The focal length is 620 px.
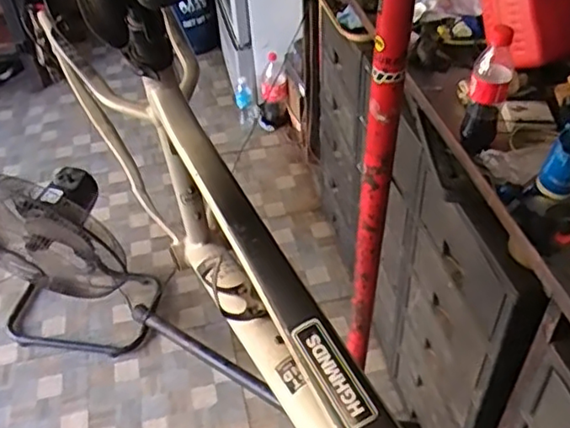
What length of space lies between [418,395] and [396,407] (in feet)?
0.668

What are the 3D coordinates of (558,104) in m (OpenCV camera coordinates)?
(0.424, -0.169, 0.961)

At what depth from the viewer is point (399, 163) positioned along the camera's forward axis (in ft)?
4.071

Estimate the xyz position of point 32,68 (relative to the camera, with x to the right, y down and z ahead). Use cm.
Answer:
(-101.3, -58.3, 249.1)

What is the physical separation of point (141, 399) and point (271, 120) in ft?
3.779

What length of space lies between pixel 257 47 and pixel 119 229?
2.637 feet

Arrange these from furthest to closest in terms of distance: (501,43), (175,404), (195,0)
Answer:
(195,0), (175,404), (501,43)

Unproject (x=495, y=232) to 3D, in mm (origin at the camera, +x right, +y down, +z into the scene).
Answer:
(323, 28, 953)

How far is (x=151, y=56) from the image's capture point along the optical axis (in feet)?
1.985

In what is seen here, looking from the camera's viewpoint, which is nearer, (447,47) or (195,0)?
(447,47)

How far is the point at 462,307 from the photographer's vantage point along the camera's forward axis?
3.613 ft

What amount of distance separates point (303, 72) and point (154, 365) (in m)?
1.071

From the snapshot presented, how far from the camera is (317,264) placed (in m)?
1.887

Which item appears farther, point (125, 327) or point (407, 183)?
point (125, 327)

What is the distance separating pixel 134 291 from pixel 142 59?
50.64 inches

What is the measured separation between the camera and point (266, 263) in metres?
0.511

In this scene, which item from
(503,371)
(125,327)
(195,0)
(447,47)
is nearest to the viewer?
(503,371)

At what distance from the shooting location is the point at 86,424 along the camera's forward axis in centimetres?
155.1

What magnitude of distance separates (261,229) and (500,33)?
493 millimetres

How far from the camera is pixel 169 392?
5.243 feet

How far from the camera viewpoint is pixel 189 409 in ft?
5.129

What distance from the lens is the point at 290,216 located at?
6.767 ft

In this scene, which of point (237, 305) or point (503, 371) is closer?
point (237, 305)
